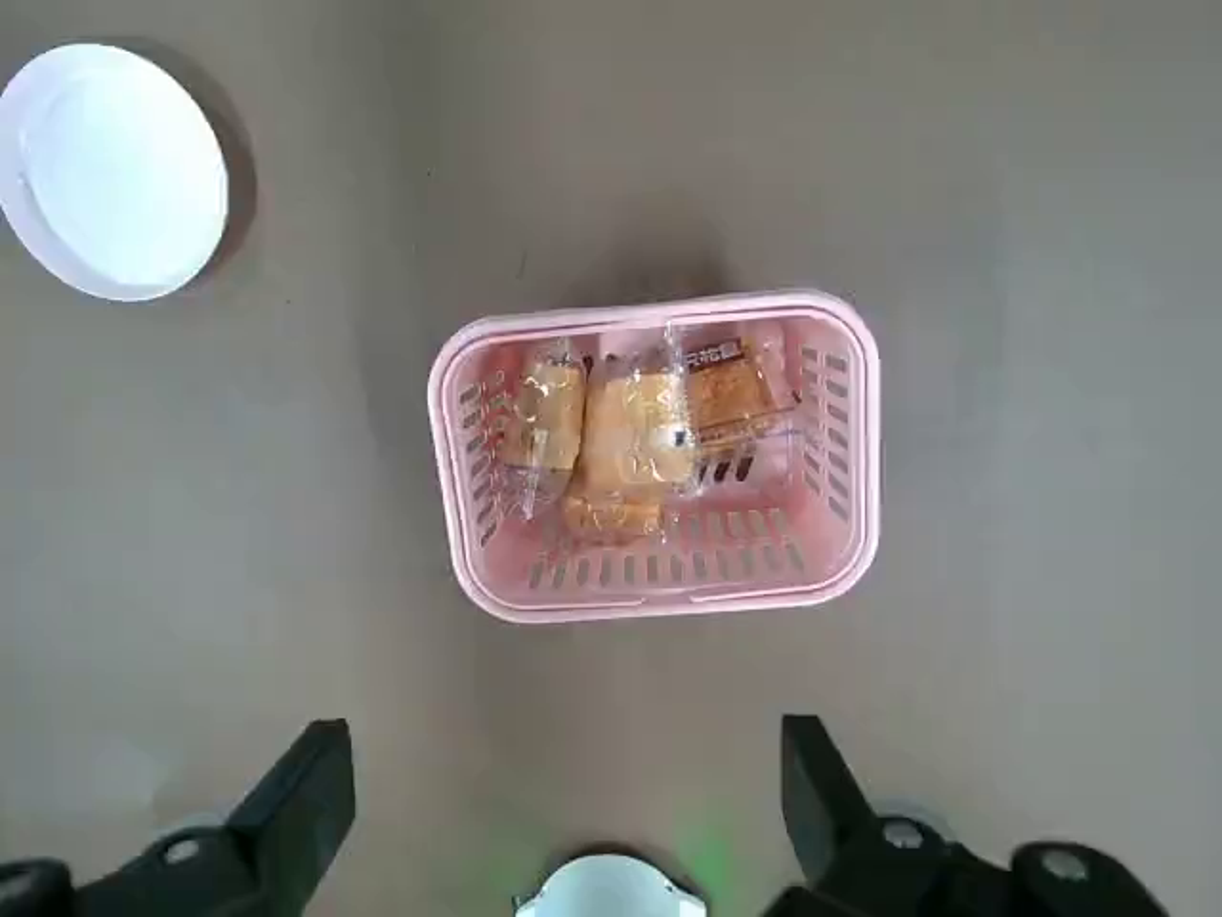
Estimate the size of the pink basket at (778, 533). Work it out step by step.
True size ~ 26.5 cm
Opposite edges: (440, 475), (878, 442)
Size in the image = sqrt((878 - 440)**2 + (475 - 442)**2) = 439 px
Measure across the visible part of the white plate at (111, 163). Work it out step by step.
True size ~ 18.5 cm
Opposite edges: (113, 48), (113, 298)
Size in the image = 298 - 48 = 250 px
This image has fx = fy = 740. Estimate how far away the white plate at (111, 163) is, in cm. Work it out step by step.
Depth = focal length * true size / size in the image = 740 * 18.5 / 250 = 54.8 cm
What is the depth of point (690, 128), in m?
0.550
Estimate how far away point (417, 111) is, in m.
0.557
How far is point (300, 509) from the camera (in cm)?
64.4
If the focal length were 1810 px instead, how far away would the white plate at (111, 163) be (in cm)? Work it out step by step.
Depth = focal length * true size / size in the image = 1810 * 18.5 / 250 = 133.9 cm
